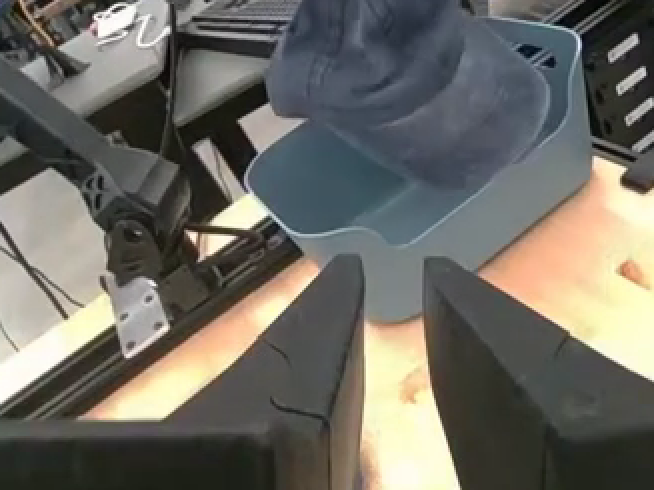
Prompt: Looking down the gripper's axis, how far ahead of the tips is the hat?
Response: About 34.9 centimetres along the axis.

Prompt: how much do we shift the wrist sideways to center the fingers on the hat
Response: 3.8 centimetres right or so.

